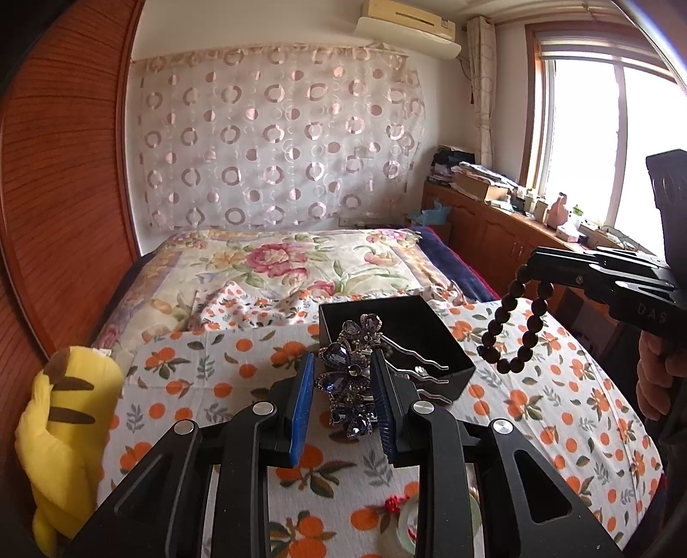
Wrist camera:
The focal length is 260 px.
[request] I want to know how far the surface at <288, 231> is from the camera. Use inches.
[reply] 81.5 in
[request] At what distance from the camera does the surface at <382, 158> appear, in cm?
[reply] 190.9 cm
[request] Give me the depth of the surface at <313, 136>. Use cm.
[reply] 171.4 cm
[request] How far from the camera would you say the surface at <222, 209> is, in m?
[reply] 1.824 m
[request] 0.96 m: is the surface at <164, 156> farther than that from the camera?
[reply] yes
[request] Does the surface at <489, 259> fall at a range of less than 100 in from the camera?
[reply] yes
